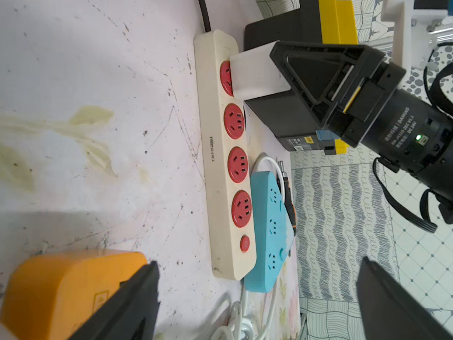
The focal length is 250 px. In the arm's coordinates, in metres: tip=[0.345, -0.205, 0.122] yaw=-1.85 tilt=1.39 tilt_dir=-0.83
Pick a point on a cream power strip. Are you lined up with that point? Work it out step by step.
Cream power strip: at (221, 159)
Going straight down, the gripper lands at: (111, 280)
Gap right in the image ~ 0.105 m
Gap up in the image ~ 0.106 m
Image right, in the arm's axes = (cos(yaw), sin(yaw)) = (cos(-1.85), sin(-1.85)) = (-0.276, -0.961)
Image up, in the arm's axes = (-sin(yaw), cos(yaw)) = (0.961, -0.276)
Move = gap right * image right + gap up * image up = 0.105 * (-0.276, -0.961) + 0.106 * (0.961, -0.276) = (0.073, -0.130) m
Goal = tip + move = (0.345, -0.205) + (0.073, -0.130) = (0.418, -0.335) m
Distance to move = sqrt(0.073**2 + (-0.130)**2) = 0.149 m
Lined up (within 0.02 m)? 0.149 >= 0.02, so no
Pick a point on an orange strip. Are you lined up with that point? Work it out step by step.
Orange strip: at (64, 289)
Going straight down, the gripper lands at: (111, 280)
Gap right in the image ~ -0.021 m
Gap up in the image ~ -0.003 m
Image right, in the arm's axes = (cos(yaw), sin(yaw)) = (cos(-1.85), sin(-1.85)) = (-0.276, -0.961)
Image up, in the arm's axes = (-sin(yaw), cos(yaw)) = (0.961, -0.276)
Move = gap right * image right + gap up * image up = -0.021 * (-0.276, -0.961) + (-0.003) * (0.961, -0.276) = (0.003, 0.021) m
Goal = tip + move = (0.345, -0.205) + (0.003, 0.021) = (0.348, -0.184) m
Distance to move = sqrt(0.003**2 + 0.021**2) = 0.021 m
Lined up (within 0.02 m)? 0.021 >= 0.02, so no
